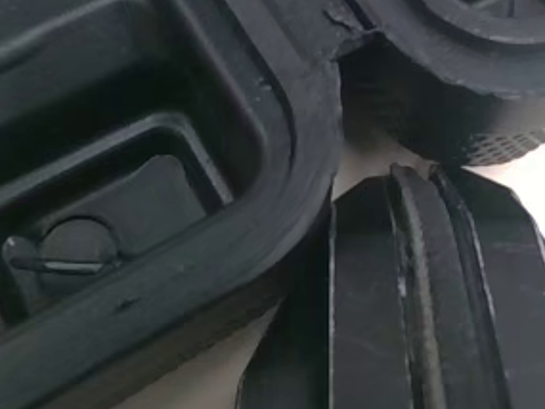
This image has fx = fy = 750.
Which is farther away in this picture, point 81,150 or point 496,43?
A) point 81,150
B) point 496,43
A
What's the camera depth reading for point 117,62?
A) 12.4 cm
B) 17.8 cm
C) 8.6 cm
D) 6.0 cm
C
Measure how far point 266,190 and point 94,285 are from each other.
1.6 cm.
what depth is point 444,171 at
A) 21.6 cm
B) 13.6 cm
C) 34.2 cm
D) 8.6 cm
D
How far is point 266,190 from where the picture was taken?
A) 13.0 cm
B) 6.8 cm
B
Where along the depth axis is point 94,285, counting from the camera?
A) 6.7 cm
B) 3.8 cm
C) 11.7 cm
A
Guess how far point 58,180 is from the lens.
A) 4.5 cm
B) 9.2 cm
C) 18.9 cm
B
